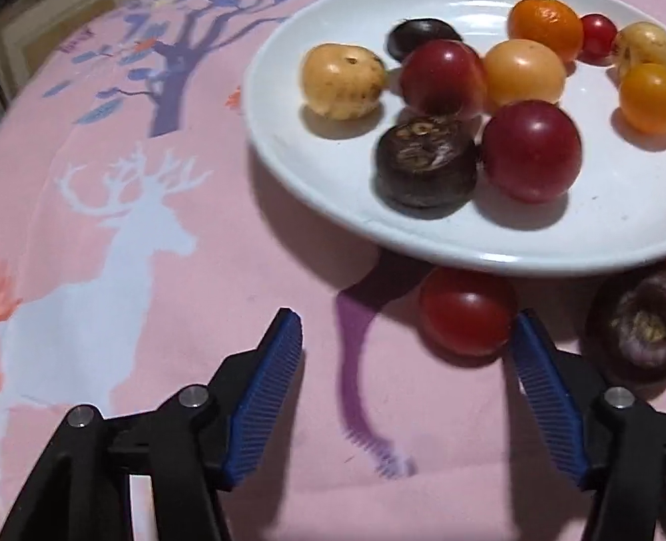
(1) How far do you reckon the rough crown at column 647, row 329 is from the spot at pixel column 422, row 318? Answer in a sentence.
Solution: The distance of the rough crown at column 647, row 329 from the spot at pixel column 422, row 318 is about 7.2cm.
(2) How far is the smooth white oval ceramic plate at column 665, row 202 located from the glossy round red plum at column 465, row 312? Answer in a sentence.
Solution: The vector from the smooth white oval ceramic plate at column 665, row 202 to the glossy round red plum at column 465, row 312 has a length of 10.5cm.
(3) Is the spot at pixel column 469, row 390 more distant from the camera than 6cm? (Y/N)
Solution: Y
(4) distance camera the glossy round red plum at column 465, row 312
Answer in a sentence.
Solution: Looking through the camera, the glossy round red plum at column 465, row 312 is about 11.5cm away.
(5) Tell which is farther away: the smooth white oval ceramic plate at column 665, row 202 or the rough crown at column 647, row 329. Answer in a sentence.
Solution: Of the smooth white oval ceramic plate at column 665, row 202 and the rough crown at column 647, row 329, the one farther from the camera is the smooth white oval ceramic plate.
